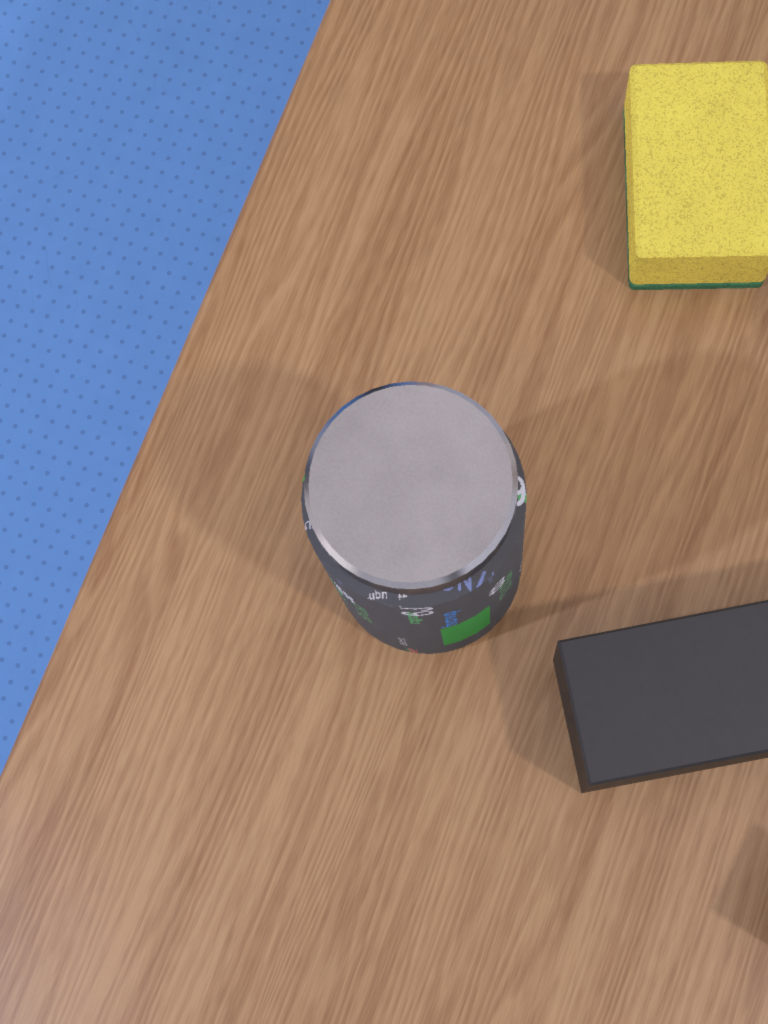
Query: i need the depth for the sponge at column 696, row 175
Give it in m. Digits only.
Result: 0.644
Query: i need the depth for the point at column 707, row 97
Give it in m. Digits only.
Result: 0.653
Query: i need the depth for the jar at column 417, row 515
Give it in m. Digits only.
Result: 0.512
